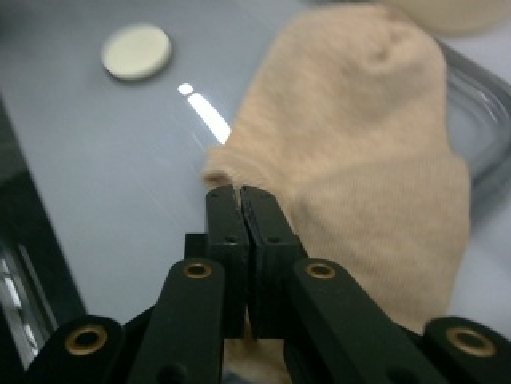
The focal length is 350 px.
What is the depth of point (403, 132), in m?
0.106
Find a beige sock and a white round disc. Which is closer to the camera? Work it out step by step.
Beige sock: at (337, 141), depth ≈ 11.1 cm
White round disc: at (138, 47), depth ≈ 17.7 cm
Comparison: 11.1 < 17.7
Closer to the camera: beige sock
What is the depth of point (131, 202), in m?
0.142
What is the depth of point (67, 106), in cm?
17.2
